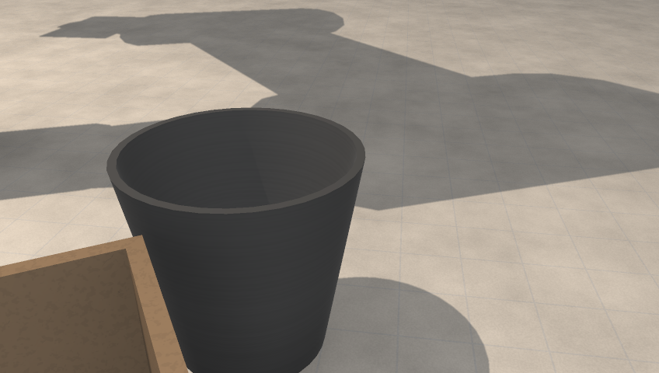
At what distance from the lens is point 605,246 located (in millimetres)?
291

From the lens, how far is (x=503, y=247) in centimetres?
28.9

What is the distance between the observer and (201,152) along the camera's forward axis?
22.7 cm

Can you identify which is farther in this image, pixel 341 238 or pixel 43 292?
pixel 341 238

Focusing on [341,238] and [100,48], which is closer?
[341,238]

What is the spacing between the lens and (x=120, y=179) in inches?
6.69

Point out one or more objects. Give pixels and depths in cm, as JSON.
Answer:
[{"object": "cup", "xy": [242, 257], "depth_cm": 16.3}]

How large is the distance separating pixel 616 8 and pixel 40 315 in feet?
3.491

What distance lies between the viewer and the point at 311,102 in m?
0.492

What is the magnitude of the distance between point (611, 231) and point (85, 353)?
0.272 metres

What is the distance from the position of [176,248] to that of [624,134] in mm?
394

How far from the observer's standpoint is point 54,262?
0.479 feet

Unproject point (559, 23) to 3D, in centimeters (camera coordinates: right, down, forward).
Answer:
(35.1, -24.9, 83.1)

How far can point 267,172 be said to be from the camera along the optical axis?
0.236 metres

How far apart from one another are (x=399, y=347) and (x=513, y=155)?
221 millimetres

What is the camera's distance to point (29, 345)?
0.152 metres

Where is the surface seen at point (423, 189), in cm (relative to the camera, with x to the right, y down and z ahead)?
(6.0, 0.2, 34.6)

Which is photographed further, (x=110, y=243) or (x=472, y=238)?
(x=472, y=238)
